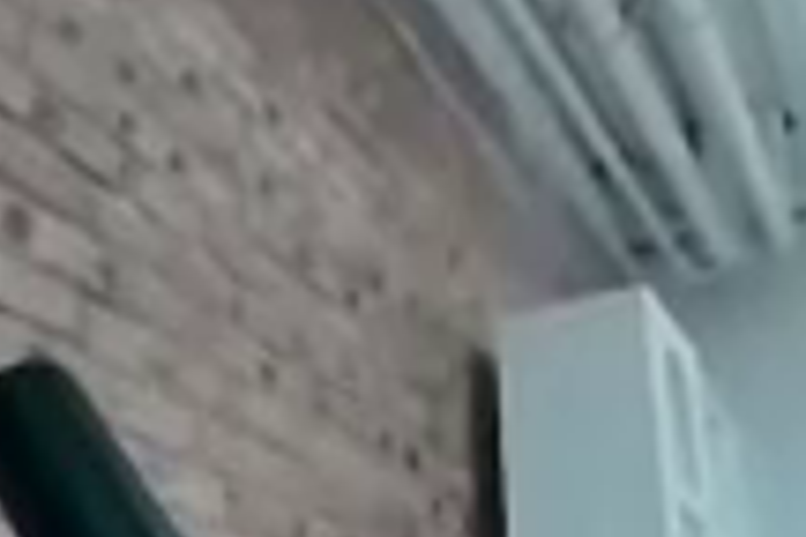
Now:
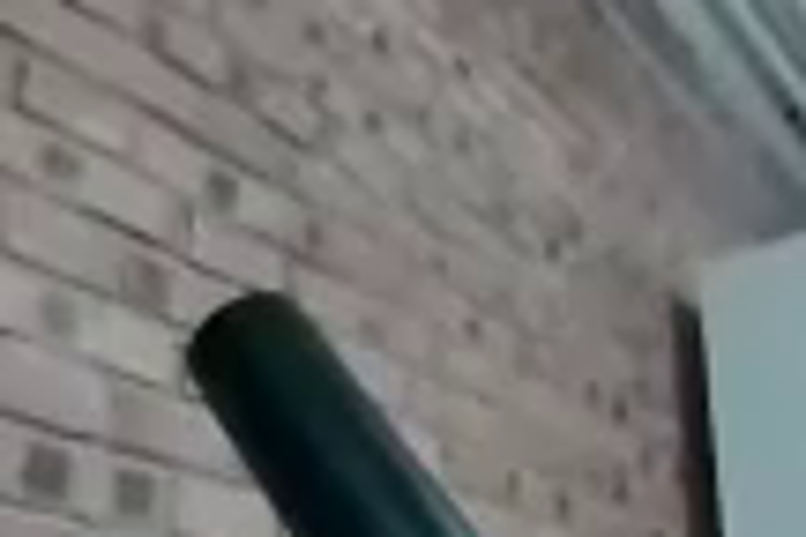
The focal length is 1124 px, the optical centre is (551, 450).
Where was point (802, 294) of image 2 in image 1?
[597, 351]
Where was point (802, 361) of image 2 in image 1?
[594, 416]
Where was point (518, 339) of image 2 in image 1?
[313, 386]
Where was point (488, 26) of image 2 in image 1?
[302, 72]
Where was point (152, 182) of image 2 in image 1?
out of view
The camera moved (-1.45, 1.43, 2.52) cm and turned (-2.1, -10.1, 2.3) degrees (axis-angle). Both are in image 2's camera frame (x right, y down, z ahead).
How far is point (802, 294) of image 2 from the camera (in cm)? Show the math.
In image 1: (597, 351)
Lens distortion: small
Corrected for the turn = (597, 351) rotated by (2.1, 10.1, -2.3) degrees = (795, 301)
Disparity in x = 795 − 802 = -7 px, too small to triangulate
Estimated depth ≈ 172.9 cm
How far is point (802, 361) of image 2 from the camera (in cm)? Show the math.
In image 1: (594, 416)
Lens distortion: small
Corrected for the turn = (594, 416) rotated by (2.1, 10.1, -2.3) degrees = (794, 368)
Disparity in x = 794 − 802 = -8 px, too small to triangulate
Estimated depth ≈ 169.7 cm
